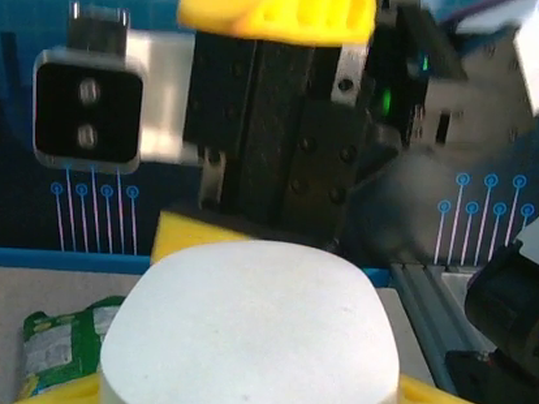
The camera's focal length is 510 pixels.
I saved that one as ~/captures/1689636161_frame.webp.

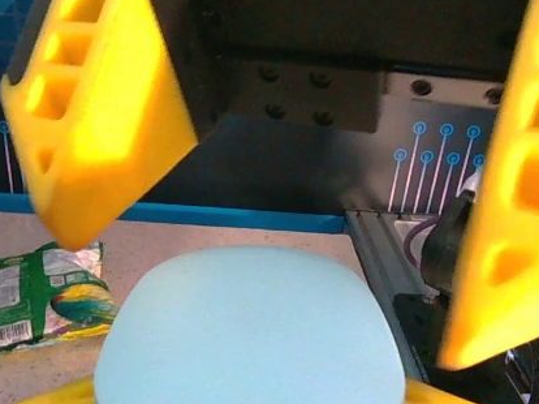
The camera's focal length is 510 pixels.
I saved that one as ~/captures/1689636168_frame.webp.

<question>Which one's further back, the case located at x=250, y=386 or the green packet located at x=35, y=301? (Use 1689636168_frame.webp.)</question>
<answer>The green packet is further.</answer>
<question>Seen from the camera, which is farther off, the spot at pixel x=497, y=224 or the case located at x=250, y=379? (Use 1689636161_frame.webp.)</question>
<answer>The spot at pixel x=497, y=224 is deeper.</answer>
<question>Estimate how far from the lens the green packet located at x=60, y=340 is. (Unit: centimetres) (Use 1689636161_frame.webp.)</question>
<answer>About 46.2 cm.</answer>
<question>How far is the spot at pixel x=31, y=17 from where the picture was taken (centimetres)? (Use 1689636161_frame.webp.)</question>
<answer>Approximately 62.9 cm.</answer>
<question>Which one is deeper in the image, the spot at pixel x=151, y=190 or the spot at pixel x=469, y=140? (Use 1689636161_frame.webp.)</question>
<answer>The spot at pixel x=151, y=190 is more distant.</answer>
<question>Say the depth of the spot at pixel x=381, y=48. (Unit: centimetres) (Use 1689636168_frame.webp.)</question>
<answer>About 13.4 cm from the camera.</answer>
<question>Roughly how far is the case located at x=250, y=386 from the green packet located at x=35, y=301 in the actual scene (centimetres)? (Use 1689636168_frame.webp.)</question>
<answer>Around 42.6 cm, point to point.</answer>
